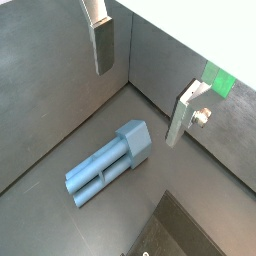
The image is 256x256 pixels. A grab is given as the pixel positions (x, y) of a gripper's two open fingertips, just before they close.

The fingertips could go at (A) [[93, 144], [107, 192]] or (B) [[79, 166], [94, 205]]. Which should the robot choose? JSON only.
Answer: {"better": "A", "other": "off_balance"}

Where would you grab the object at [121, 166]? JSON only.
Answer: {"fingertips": [[104, 137], [110, 191]]}

